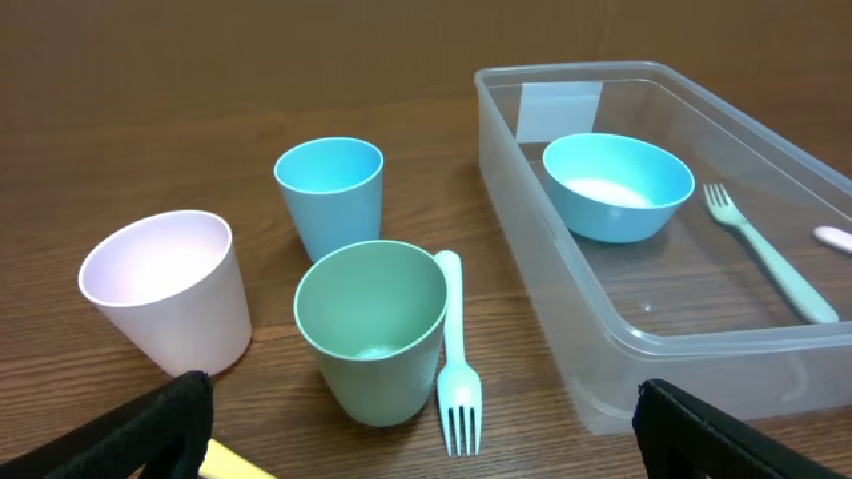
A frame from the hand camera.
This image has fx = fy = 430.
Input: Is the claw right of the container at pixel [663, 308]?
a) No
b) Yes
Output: a) No
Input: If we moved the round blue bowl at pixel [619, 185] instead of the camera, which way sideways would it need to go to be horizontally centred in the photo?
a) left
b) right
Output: a) left
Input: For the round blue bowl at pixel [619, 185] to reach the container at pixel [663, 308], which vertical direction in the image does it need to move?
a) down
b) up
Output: a) down
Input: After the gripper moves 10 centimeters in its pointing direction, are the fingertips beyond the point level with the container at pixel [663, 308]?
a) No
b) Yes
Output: a) No
